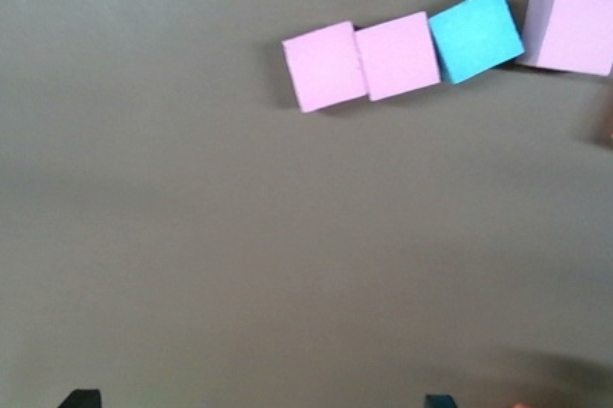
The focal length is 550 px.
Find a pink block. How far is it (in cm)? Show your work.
Position in the image: (324, 60)
Edges: (316, 31), (337, 101)
Size in the image = sqrt((337 - 316)**2 + (101 - 31)**2) = 73 px
Physical size ~ 6.1 cm
Depth = focal length * physical size / size in the image = 550 * 6.1 / 73 = 46.0 cm
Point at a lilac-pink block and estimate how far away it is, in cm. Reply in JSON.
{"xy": [571, 28], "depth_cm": 44.1}
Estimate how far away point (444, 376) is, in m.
0.613
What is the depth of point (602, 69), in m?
0.449
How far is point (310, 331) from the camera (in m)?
0.610
